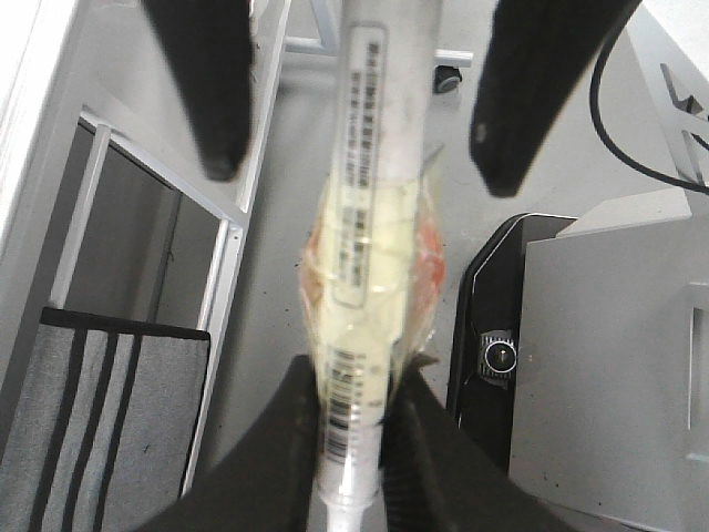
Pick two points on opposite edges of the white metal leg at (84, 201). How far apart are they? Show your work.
Actual span ≈ 12.9 cm
Edge pixels: (55, 307), (105, 126)
Span in the image = √((105 − 55)² + (307 − 126)²) = 188 px
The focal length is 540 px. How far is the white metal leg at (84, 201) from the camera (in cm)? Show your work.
Depth = focal length × actual span ÷ span in the image = 540 × 12.9 ÷ 188 = 37.1 cm
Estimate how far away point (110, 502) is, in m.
0.453
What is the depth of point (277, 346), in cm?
106.1
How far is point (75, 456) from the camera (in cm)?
40.0
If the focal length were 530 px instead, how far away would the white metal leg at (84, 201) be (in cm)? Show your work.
Depth = focal length × actual span ÷ span in the image = 530 × 12.9 ÷ 188 = 36.4 cm
